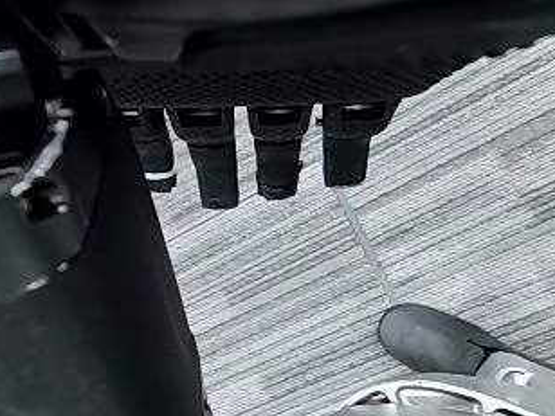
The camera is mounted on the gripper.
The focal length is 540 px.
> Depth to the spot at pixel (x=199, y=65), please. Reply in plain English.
Depth: 0.068 m.
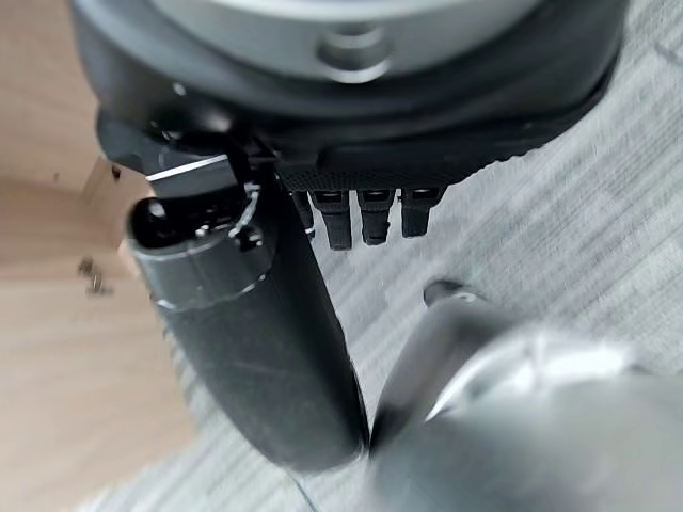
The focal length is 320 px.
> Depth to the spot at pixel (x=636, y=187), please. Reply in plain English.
Depth: 0.460 m.
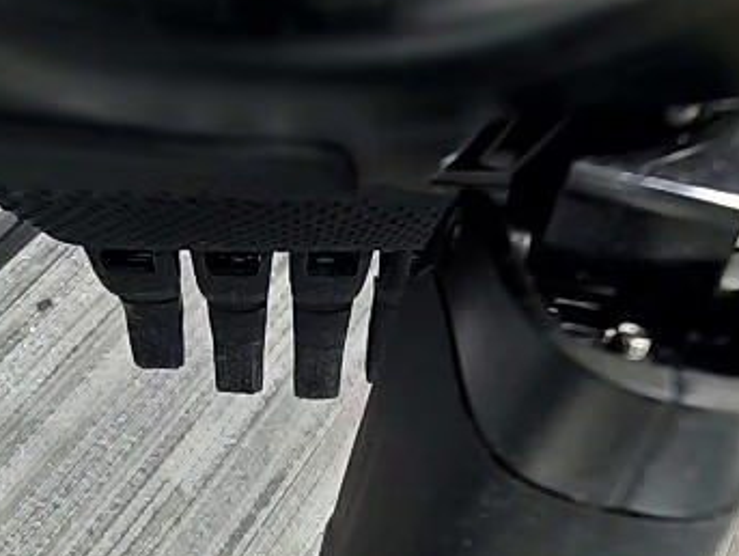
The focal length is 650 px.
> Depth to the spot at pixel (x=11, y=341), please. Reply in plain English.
Depth: 0.551 m.
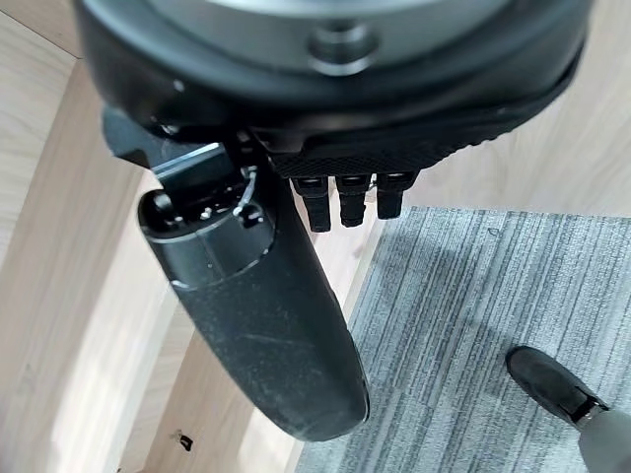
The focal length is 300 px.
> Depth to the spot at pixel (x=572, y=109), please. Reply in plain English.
Depth: 0.209 m.
